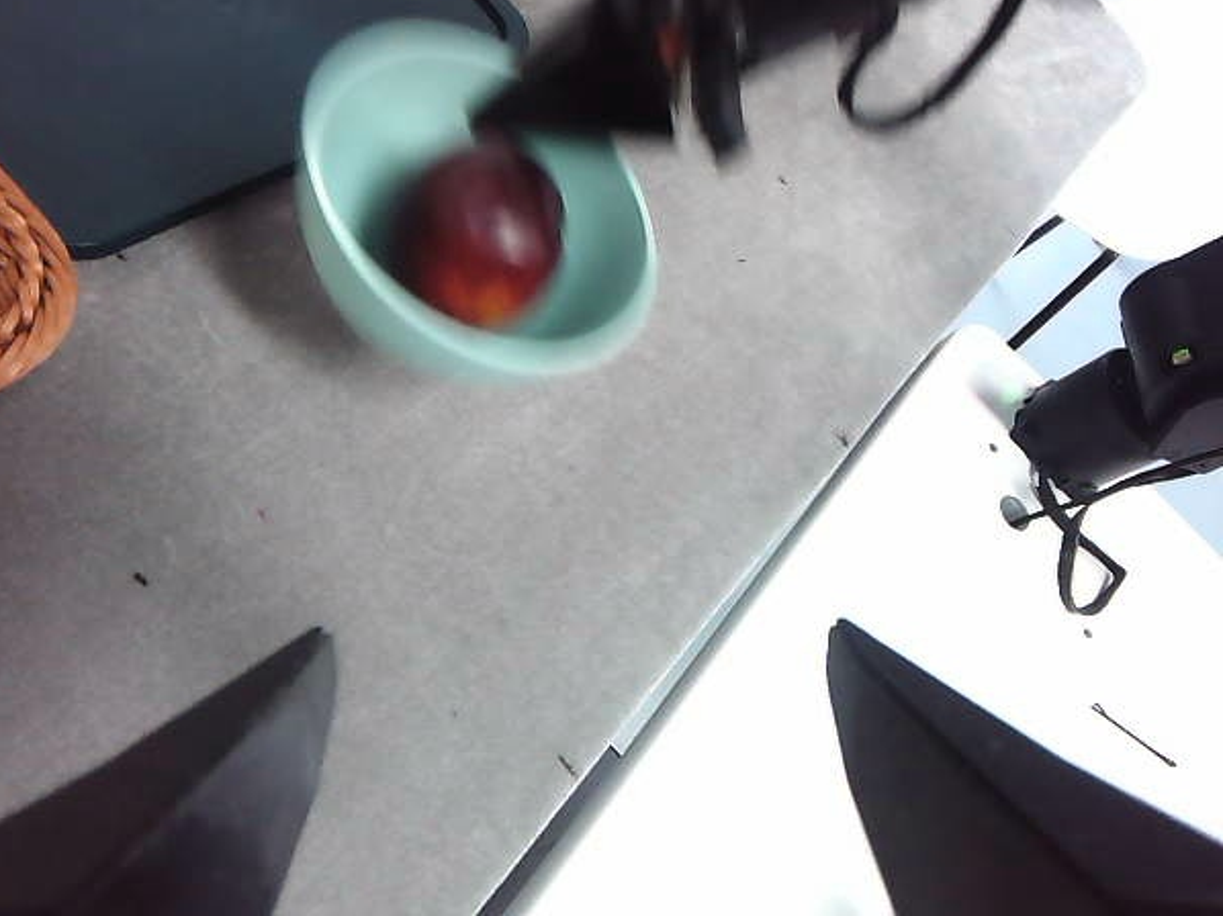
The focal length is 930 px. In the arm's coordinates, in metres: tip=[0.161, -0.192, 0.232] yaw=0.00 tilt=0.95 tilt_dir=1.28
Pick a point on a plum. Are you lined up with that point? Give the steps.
Plum: pixel (483, 236)
Where the gripper would land if it went straight down: (332, 845)
Gap right in the image ~ 0.012 m
Gap up in the image ~ 0.184 m
Image right, in the arm's axes = (cos(yaw), sin(yaw)) = (cos(0.00), sin(0.00)) = (1.000, 0.000)
Image up, in the arm's axes = (-sin(yaw), cos(yaw)) = (0.000, 1.000)
Move = gap right * image right + gap up * image up = 0.012 * (1.000, 0.000) + 0.184 * (0.000, 1.000) = (0.012, 0.184) m
Target = tip + move = (0.161, -0.192) + (0.012, 0.184) = (0.173, -0.008) m
Distance to move = sqrt(0.012**2 + 0.184**2) = 0.184 m
Lined up (within 0.02 m)? 0.184 >= 0.02, so no
